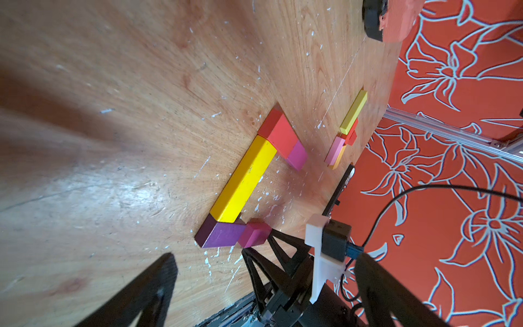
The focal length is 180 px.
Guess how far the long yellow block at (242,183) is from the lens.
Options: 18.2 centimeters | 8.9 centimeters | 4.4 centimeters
18.2 centimeters
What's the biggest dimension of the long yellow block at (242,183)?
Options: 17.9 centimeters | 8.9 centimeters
8.9 centimeters
